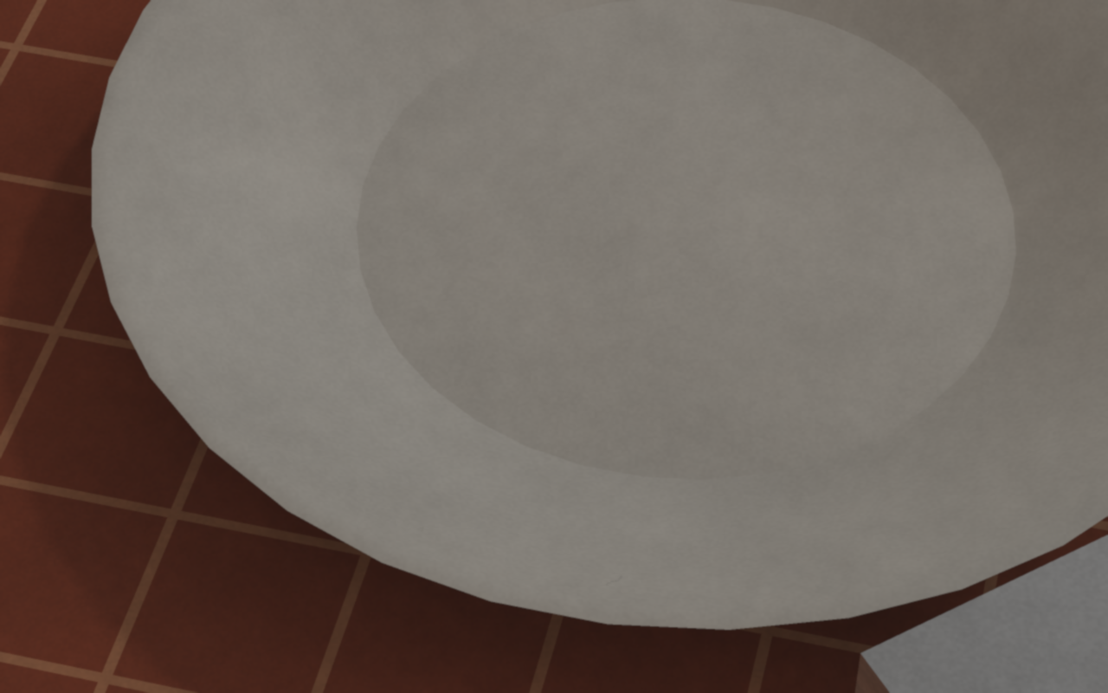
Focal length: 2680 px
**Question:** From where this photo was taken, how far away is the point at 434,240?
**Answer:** 463 millimetres

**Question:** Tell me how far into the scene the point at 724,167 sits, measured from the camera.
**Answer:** 474 millimetres

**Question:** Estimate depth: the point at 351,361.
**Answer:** 441 millimetres

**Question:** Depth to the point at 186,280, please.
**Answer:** 438 millimetres

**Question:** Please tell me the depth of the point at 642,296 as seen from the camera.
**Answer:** 454 millimetres

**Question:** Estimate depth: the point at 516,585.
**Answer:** 391 millimetres

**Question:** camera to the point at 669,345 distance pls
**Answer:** 447 millimetres

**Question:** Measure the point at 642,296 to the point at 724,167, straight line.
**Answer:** 34 millimetres

